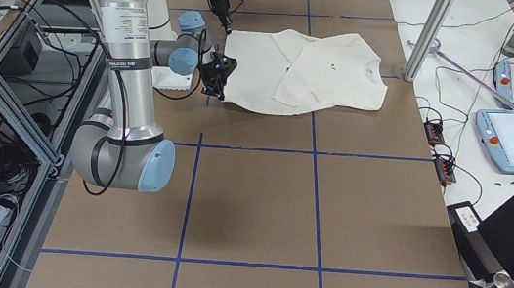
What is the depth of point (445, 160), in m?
1.29
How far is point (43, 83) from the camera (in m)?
2.45
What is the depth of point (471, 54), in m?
1.70
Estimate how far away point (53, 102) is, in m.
2.35
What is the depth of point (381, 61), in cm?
151.1
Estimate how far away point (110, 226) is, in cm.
108.1
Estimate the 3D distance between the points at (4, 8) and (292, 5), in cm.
138.3
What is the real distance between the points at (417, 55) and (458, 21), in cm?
75.9
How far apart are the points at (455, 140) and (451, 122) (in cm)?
10.2
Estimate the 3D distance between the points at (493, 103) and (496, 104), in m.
0.01
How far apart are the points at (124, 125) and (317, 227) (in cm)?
63.8
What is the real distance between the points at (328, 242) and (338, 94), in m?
0.60
